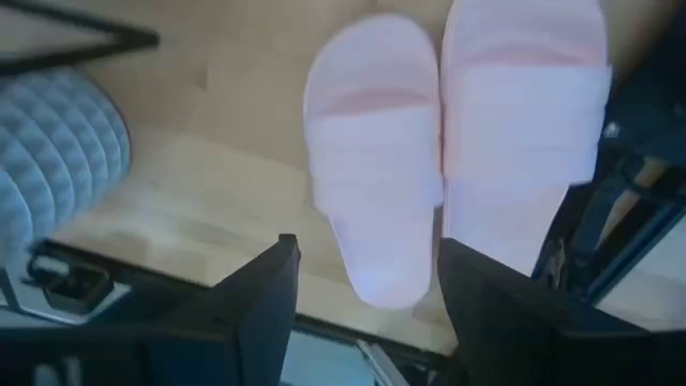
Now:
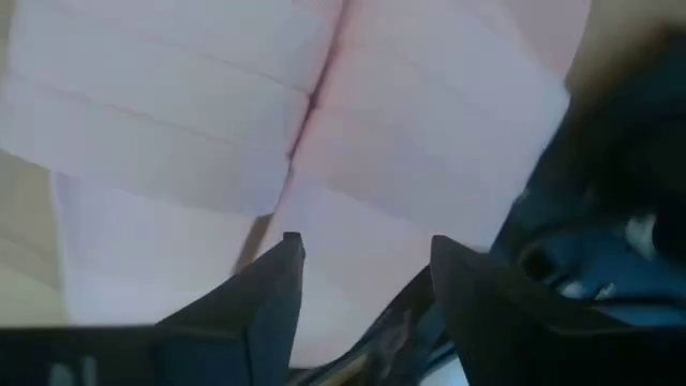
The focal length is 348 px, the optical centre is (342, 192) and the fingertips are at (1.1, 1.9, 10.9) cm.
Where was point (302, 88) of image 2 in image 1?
[434, 137]
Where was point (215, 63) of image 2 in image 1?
[391, 145]
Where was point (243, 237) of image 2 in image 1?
[431, 221]
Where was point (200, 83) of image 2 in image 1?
[387, 156]
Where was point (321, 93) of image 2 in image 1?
[445, 134]
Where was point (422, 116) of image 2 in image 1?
[506, 124]
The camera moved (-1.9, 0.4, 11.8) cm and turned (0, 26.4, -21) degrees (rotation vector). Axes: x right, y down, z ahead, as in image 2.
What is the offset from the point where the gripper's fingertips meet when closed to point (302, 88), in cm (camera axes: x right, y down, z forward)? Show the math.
Match in image 1: (434, 137)
Lens distortion: small
Corrected for the turn = (434, 137) rotated by (0, -26.4, 21) degrees = (288, 145)
Shift in y = 145 - 88 = 57 px
Pixels from centre = 145 - 192 = -47 px
Depth = (focal length * move down - pixels from centre * move ahead) / shift = (348 * 0.4 - (-47) * 11.8) / 57 = (139.2 - (-554.6)) / 57 = 693.8 / 57 = 12.2 cm
Right of the camera = (x - centre x) * depth / focal length = (302 - 342) * 12.2 / 348 = -1.4 cm
Down from the camera = (y - centre y) * depth / focal length = (88 - 192) * 12.2 / 348 = -3.6 cm
From the fingertips = (right, down, depth) - fingertips = (-1.4, -3.6, 12.2) - (1.1, 1.9, 10.9) = (-2.5, -5.5, 1.3) cm
Would the fingertips close on that exact spot? no
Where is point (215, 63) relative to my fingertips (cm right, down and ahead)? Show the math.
Match in image 1: (391, 145)
Lens distortion: small
Corrected for the turn = (391, 145) rotated by (0, -26.4, 21) degrees = (245, 135)
Shift in y = 135 - 63 = 72 px
Pixels from centre = 135 - 192 = -57 px
Depth = (focal length * move down - pixels from centre * move ahead) / shift = (348 * 0.4 - (-57) * 11.8) / 72 = (139.2 - (-672.6)) / 72 = 811.8 / 72 = 11.3 cm
Right of the camera = (x - centre x) * depth / focal length = (215 - 342) * 11.3 / 348 = -4.1 cm
Down from the camera = (y - centre y) * depth / focal length = (63 - 192) * 11.3 / 348 = -4.2 cm
From the fingertips = (right, down, depth) - fingertips = (-4.1, -4.2, 11.3) - (1.1, 1.9, 10.9) = (-5.2, -6.1, 0.4) cm
Would the fingertips close on that exact spot? no
